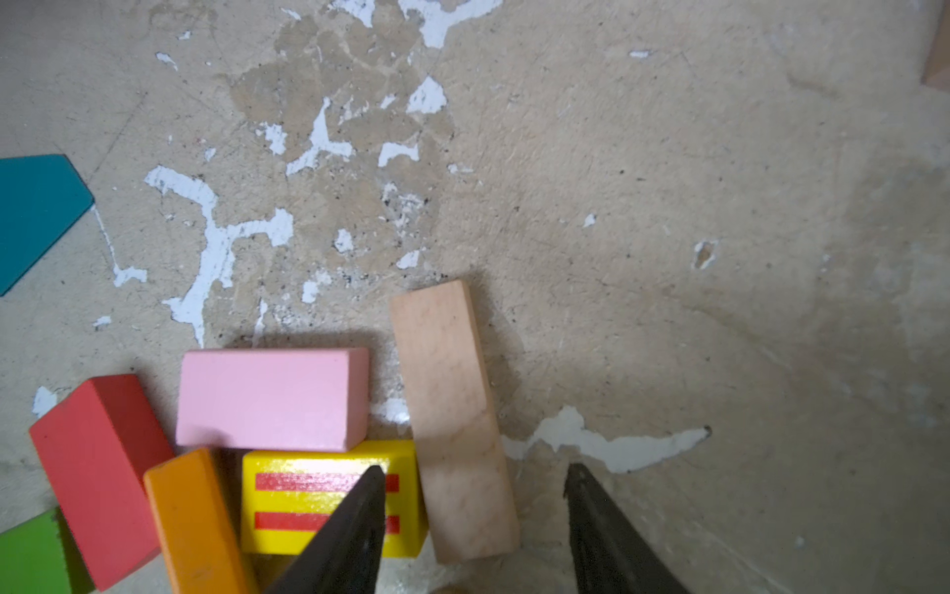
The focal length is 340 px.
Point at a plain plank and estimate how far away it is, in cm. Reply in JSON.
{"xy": [451, 411], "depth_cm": 10.4}
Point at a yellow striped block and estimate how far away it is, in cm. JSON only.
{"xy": [308, 494], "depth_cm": 10.5}
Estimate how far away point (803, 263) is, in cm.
10.6
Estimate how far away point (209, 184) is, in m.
0.136
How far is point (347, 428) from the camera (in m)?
0.107
